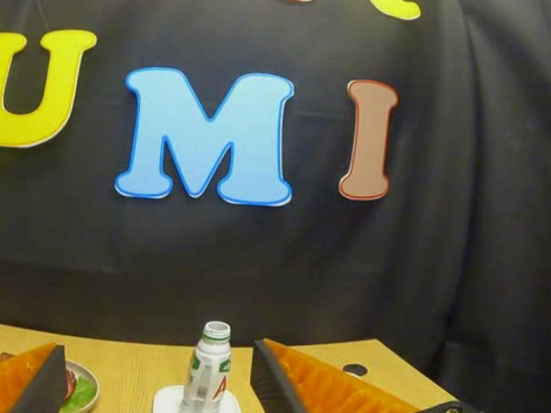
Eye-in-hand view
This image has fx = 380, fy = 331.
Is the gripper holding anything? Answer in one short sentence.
No, the gripper's jaws are open and there is nothing gripped between them.
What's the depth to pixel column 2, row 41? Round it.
About 58 cm.
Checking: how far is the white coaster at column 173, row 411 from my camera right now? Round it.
About 49 cm.
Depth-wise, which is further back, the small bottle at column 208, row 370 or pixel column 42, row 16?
Pixel column 42, row 16.
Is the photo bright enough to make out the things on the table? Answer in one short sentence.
Yes, the table and the things on it are lit well enough to make out.
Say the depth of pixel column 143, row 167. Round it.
About 68 cm.
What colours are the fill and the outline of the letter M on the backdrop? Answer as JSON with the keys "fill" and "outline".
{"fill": "light blue", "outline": "darker blue"}
